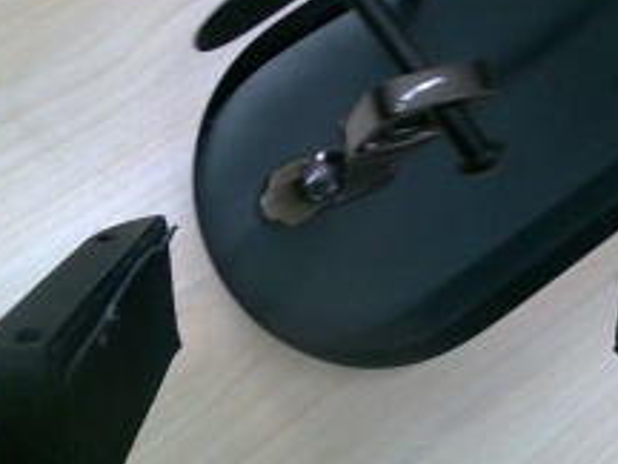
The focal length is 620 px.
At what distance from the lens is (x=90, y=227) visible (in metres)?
0.263

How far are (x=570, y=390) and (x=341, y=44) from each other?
19.5 cm

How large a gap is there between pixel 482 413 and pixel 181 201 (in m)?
0.167

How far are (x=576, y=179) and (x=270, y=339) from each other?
0.163m

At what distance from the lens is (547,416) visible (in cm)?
29.0

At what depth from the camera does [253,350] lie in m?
0.272

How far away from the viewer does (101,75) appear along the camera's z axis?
0.864ft

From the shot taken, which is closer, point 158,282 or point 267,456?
point 158,282

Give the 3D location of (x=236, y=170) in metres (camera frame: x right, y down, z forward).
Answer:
(-0.031, -0.027, 0.269)

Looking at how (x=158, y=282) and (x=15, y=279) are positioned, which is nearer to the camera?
(x=158, y=282)

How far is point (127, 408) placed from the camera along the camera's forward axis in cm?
8.2

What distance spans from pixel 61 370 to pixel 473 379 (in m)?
0.247

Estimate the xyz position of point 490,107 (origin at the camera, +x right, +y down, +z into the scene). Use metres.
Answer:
(0.085, -0.058, 0.285)

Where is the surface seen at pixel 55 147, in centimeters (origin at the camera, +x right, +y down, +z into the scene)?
(-10.5, -3.5, 26.1)

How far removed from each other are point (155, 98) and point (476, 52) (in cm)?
14.7

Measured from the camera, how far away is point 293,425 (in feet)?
0.898

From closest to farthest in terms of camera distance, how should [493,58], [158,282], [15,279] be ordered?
[158,282], [15,279], [493,58]

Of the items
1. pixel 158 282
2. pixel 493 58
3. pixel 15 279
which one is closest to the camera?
pixel 158 282

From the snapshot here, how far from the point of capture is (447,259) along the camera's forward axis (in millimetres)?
283

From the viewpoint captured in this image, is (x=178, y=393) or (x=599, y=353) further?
(x=599, y=353)

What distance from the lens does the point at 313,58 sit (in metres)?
0.273

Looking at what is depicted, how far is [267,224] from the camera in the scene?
0.271 metres

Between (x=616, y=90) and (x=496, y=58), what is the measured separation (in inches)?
2.53
